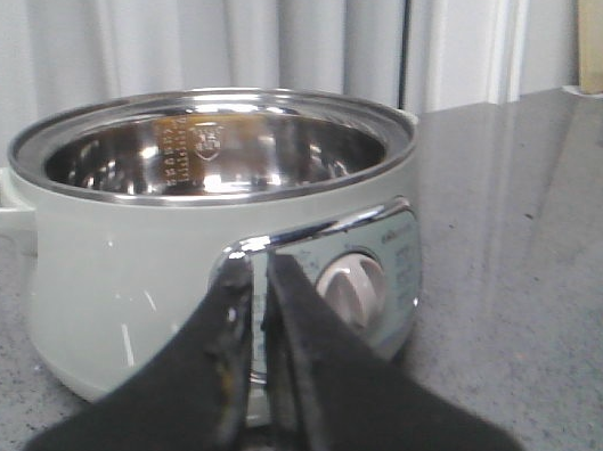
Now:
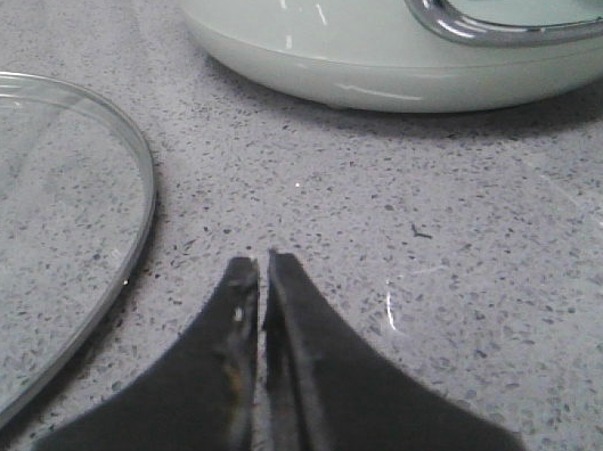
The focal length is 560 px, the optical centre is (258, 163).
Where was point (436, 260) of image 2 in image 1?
out of view
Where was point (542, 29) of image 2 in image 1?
hidden
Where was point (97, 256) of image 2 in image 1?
out of view
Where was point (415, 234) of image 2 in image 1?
out of view
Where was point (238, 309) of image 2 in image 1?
on the gripper
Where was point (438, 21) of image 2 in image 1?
hidden
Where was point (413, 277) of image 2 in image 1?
out of view
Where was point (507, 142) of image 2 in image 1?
hidden
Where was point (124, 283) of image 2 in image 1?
out of view
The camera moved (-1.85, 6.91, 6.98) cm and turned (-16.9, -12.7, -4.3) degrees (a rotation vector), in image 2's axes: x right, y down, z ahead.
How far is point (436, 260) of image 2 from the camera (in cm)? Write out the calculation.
Same point in image 1: out of view, so can't triangulate
Depth: about 18.8 cm
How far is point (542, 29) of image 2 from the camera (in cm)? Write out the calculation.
Same point in image 1: hidden, so can't triangulate
Depth: about 20.0 cm
